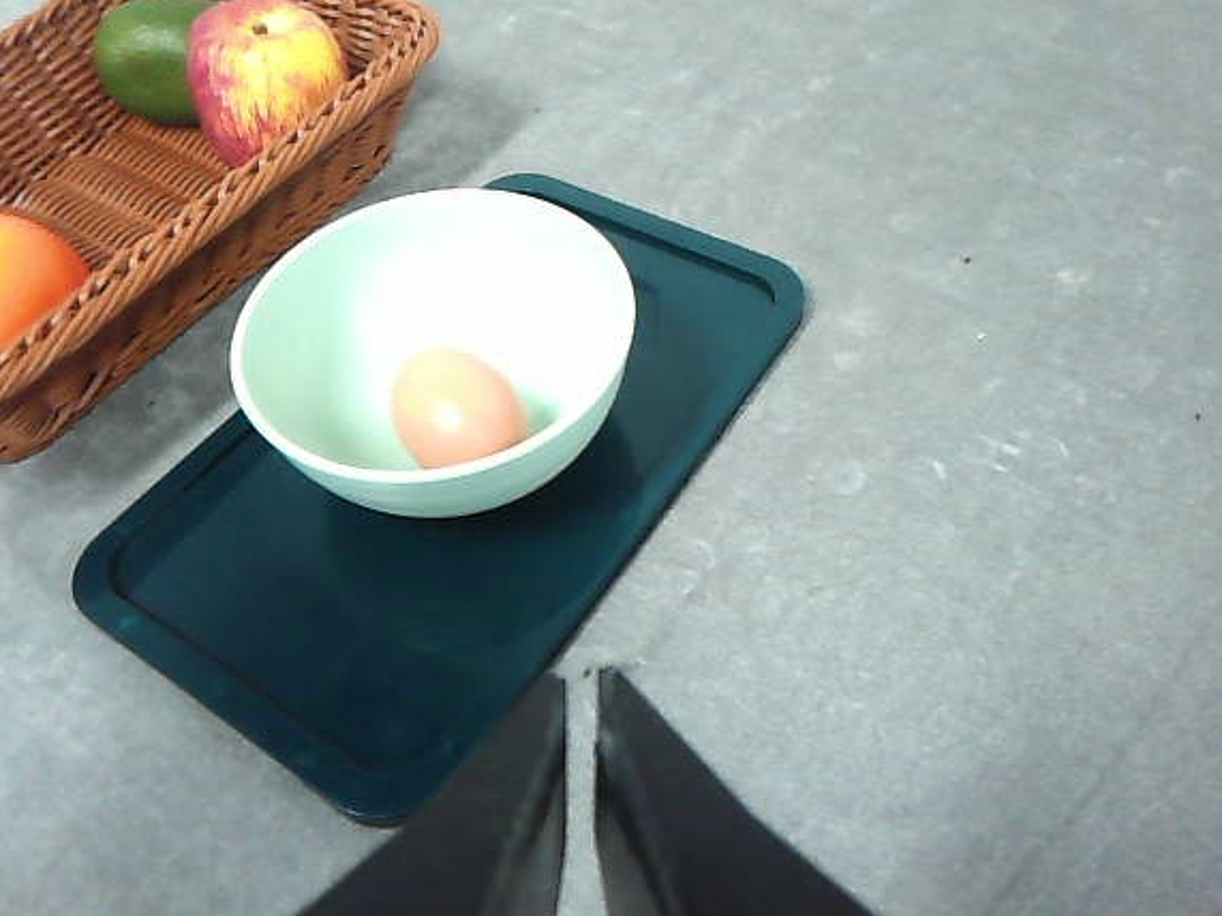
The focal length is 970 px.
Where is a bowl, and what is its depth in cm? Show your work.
Position in the image: (491, 275)
Opposite edges: (256, 287), (611, 406)
Size in the image = √((611 − 256)² + (406 − 287)²) = 374 px
True size ≈ 13.1 cm
Distance = focal length × true size ÷ size in the image = 970 × 13.1 ÷ 374 = 34.0 cm
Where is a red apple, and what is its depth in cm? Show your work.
Position in the image: (264, 65)
Opposite edges: (196, 107), (319, 19)
Size in the image = √((319 − 196)² + (107 − 19)²) = 151 px
True size ≈ 6.5 cm
Distance = focal length × true size ÷ size in the image = 970 × 6.5 ÷ 151 = 41.8 cm
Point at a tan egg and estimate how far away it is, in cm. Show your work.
Position in the image: (459, 414)
Opposite edges: (394, 423), (510, 385)
Size in the image = √((510 − 394)² + (423 − 385)²) = 122 px
True size ≈ 4.2 cm
Distance = focal length × true size ÷ size in the image = 970 × 4.2 ÷ 122 = 33.4 cm
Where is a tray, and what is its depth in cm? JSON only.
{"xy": [358, 638], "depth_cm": 31.8}
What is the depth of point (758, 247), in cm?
42.0
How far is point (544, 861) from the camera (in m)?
0.10
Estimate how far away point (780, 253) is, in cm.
41.7
